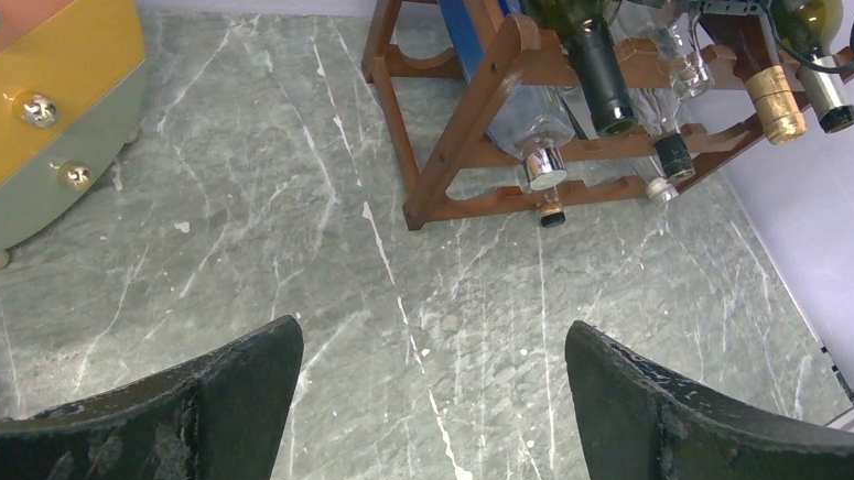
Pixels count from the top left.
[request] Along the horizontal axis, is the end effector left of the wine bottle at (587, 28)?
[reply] Yes.
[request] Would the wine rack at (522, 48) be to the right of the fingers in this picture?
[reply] Yes.
